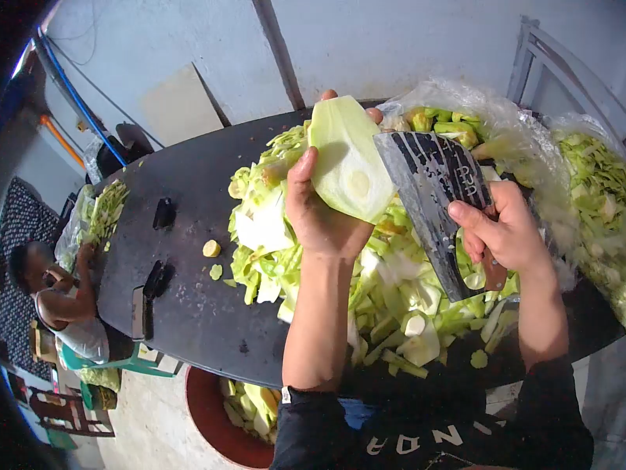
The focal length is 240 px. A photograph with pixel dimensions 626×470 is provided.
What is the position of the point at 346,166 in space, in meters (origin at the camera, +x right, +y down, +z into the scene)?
(0.029, -0.059, 0.202)

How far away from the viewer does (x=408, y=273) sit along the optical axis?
35.6 centimetres

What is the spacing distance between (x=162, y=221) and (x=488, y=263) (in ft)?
2.610

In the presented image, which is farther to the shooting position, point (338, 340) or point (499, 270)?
point (338, 340)

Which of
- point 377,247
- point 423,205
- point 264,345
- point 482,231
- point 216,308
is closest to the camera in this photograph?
point 482,231

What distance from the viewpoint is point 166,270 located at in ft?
1.848

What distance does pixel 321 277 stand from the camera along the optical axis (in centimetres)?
24.6

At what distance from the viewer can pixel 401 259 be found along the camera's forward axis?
1.175 ft

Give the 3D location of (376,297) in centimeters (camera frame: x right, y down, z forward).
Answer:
(10.1, 10.1, 36.9)

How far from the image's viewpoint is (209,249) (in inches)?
20.79

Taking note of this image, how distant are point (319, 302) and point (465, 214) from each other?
0.175m

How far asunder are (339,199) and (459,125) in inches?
17.55

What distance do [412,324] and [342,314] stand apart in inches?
5.92

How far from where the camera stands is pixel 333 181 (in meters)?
0.206

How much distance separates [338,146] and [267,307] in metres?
0.346

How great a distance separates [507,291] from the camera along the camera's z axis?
0.306 m

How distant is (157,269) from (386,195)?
0.640 m

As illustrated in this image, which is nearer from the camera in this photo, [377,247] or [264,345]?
[377,247]

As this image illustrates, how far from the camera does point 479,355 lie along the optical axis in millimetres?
290

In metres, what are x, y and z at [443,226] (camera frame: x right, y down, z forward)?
(0.128, -0.008, 0.212)

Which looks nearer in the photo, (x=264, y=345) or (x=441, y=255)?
(x=441, y=255)

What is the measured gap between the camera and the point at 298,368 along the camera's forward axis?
27.7cm

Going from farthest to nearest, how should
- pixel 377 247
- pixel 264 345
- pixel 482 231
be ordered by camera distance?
1. pixel 264 345
2. pixel 377 247
3. pixel 482 231
